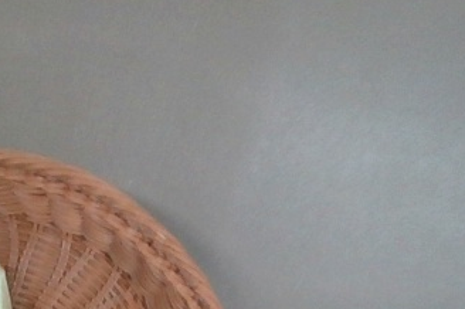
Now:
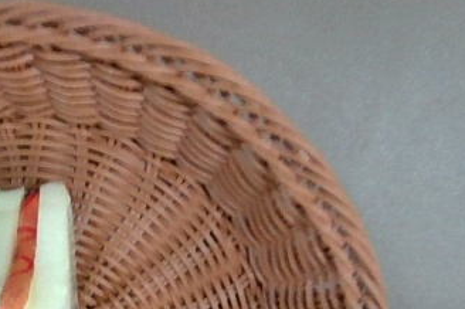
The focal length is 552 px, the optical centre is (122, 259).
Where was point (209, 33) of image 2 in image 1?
[102, 140]
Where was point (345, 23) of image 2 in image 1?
[201, 127]
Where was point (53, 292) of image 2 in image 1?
out of view
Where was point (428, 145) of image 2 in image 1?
[273, 209]
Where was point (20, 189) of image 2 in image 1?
out of view
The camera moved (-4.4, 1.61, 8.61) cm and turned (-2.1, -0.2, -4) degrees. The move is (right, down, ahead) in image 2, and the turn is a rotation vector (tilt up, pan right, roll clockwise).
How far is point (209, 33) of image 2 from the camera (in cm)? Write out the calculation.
In image 1: (102, 140)
Lens distortion: small
Corrected for the turn = (102, 140) rotated by (2.1, 0.2, 4) degrees = (113, 118)
Parallax in x = 113 - 209 = -96 px
Pixels from centre = 113 - 122 = -9 px
Depth = (focal length * move right - pixels from centre * move ahead) / parallax = (552 * (-4.4) - (-9) * 8.61) / (-96) = (-2428.8 - (-77.49)) / (-96) = -2351.31 / (-96) = 24.5 cm
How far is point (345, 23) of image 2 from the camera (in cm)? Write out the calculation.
In image 1: (201, 127)
Lens distortion: small
Corrected for the turn = (201, 127) rotated by (2.1, 0.2, 4) degrees = (214, 111)
Parallax in x = 214 - 345 = -131 px
Pixels from centre = 214 - 122 = 92 px
Depth = (focal length * move right - pixels from centre * move ahead) / parallax = (552 * (-4.4) - 92 * 8.61) / (-131) = (-2428.8 - 792.12) / (-131) = -3220.92 / (-131) = 24.6 cm
